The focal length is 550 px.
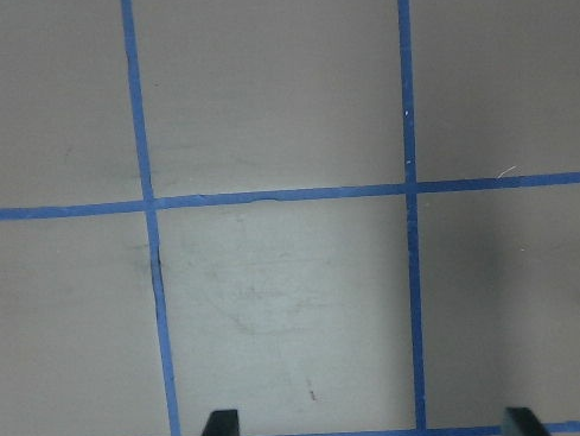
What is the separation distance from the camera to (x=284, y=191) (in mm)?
502

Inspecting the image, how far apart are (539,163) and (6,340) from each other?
529 millimetres

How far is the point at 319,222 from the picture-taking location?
0.503 m

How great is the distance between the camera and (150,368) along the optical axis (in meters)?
0.538

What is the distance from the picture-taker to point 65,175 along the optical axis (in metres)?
0.520

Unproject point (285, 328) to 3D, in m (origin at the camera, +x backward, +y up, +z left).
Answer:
(-0.519, -0.105, 0.004)

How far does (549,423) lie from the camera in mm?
506

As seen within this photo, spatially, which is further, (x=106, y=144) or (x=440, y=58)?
(x=106, y=144)

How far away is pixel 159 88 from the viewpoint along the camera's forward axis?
0.501 m

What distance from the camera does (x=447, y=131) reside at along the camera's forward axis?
480 mm

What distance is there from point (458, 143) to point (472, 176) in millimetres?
33

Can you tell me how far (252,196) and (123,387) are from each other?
228 mm

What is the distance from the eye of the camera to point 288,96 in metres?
0.490

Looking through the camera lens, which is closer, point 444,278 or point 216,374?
point 444,278

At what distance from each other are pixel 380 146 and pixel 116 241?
0.259 meters

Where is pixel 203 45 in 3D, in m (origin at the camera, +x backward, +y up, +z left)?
(-0.492, 0.151, 0.076)

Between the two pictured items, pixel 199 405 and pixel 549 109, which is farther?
pixel 199 405

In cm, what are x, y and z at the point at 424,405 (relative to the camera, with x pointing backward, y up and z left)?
(-51.6, -18.0, -12.9)

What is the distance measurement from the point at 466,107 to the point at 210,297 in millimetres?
291

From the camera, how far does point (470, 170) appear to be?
0.483 metres

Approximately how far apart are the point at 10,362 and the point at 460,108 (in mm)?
491
